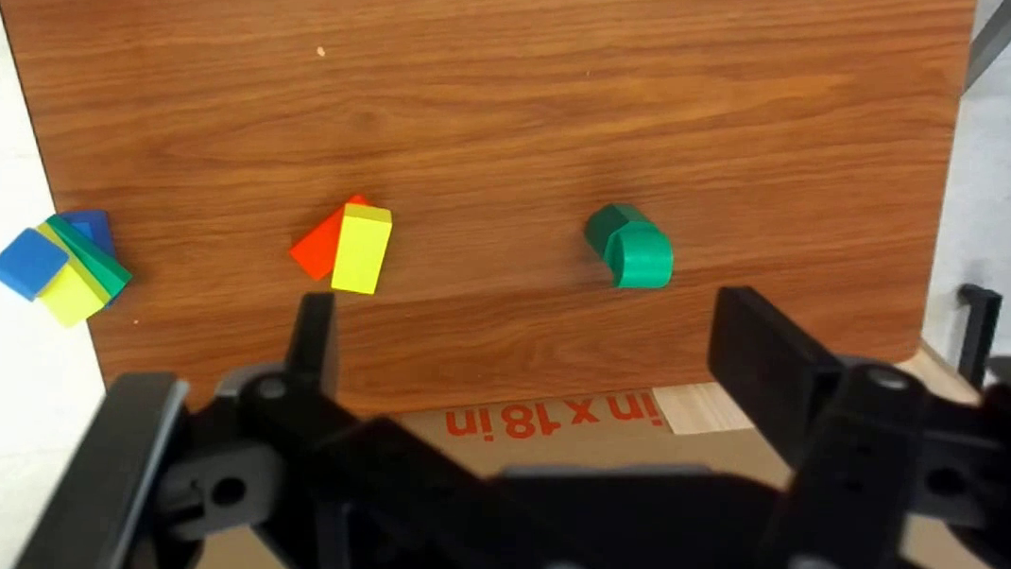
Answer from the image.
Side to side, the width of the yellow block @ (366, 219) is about 30 mm.
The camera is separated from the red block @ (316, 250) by 461 mm.
